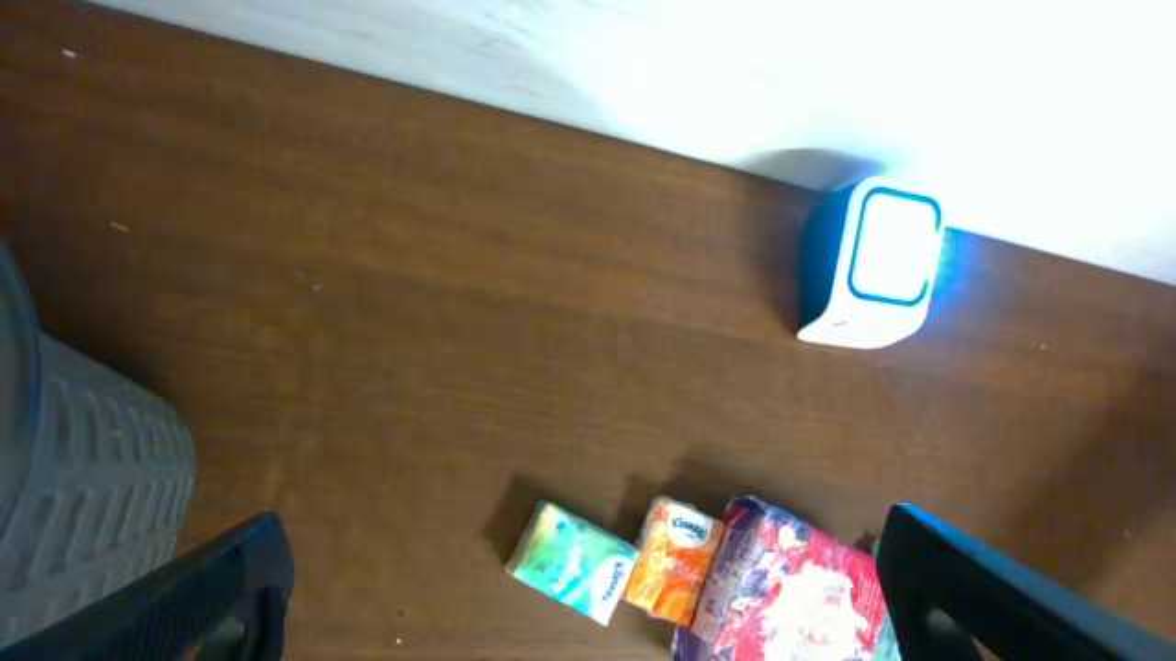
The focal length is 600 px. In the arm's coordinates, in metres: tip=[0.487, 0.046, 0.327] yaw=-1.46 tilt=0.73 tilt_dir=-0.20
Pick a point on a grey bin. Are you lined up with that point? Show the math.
Grey bin: at (96, 439)
Where the gripper would land, going straight down: (457, 487)
Gap right in the picture ~ -0.143 m
Gap up in the picture ~ 0.021 m
Picture right, in the arm's axes = (cos(yaw), sin(yaw)) = (cos(-1.46), sin(-1.46)) = (0.111, -0.994)
Picture up, in the arm's axes = (-sin(yaw), cos(yaw)) = (0.994, 0.111)
Move = gap right * picture right + gap up * picture up = -0.143 * (0.111, -0.994) + 0.021 * (0.994, 0.111) = (0.005, 0.144) m
Target = tip + move = (0.487, 0.046) + (0.005, 0.144) = (0.492, 0.190) m
Distance to move = sqrt(0.005**2 + 0.144**2) = 0.144 m
Lined up (within 0.02 m)? 0.144 >= 0.02, so no
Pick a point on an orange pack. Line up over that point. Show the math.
Orange pack: at (680, 533)
Where the gripper would land, going straight down: (457, 487)
Gap right in the picture ~ 0.156 m
Gap up in the picture ~ -0.030 m
Picture right, in the arm's axes = (cos(yaw), sin(yaw)) = (cos(-1.46), sin(-1.46)) = (0.111, -0.994)
Picture up, in the arm's axes = (-sin(yaw), cos(yaw)) = (0.994, 0.111)
Move = gap right * picture right + gap up * picture up = 0.156 * (0.111, -0.994) + (-0.030) * (0.994, 0.111) = (-0.013, -0.158) m
Target = tip + move = (0.487, 0.046) + (-0.013, -0.158) = (0.474, -0.112) m
Distance to move = sqrt((-0.013)**2 + (-0.158)**2) = 0.159 m
Lined up before moving (within 0.02 m)? 0.159 >= 0.02, so no
